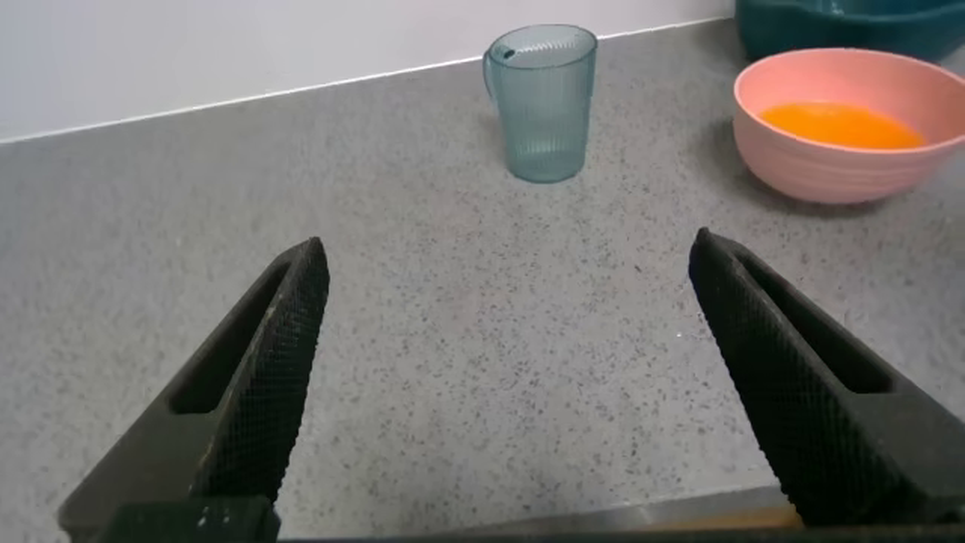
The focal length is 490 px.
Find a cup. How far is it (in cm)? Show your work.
Pixel: (545, 133)
Endpoints: (491, 98), (588, 106)
Size in the image = sqrt((588 - 491)^2 + (106 - 98)^2) = 97 px
Physical size ≈ 7.7 cm
Depth = focal length * physical size / size in the image = 490 * 7.7 / 97 = 38.9 cm
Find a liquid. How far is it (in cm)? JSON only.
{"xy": [830, 122], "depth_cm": 39.3}
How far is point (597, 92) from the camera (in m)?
0.530
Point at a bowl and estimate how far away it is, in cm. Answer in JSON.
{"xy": [890, 83], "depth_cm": 36.9}
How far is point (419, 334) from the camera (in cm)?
33.5
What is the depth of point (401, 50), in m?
0.616
